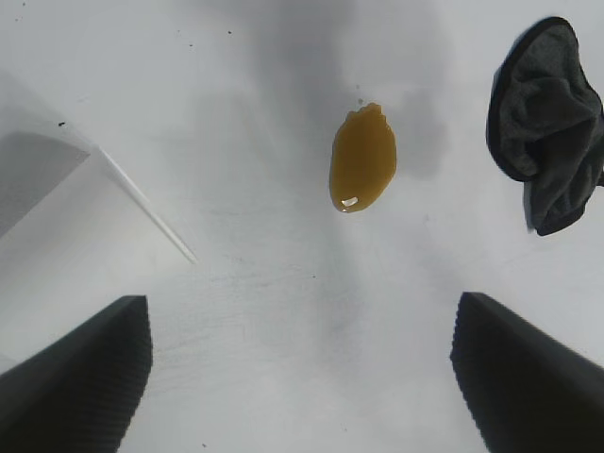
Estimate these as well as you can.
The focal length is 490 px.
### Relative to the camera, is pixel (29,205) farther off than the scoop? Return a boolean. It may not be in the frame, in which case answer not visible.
not visible

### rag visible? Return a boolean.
true

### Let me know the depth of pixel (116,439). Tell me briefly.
The distance between the lens and pixel (116,439) is 4.1 inches.

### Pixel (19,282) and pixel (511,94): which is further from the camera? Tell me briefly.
Between pixel (19,282) and pixel (511,94), the one lying at greater depth is pixel (511,94).

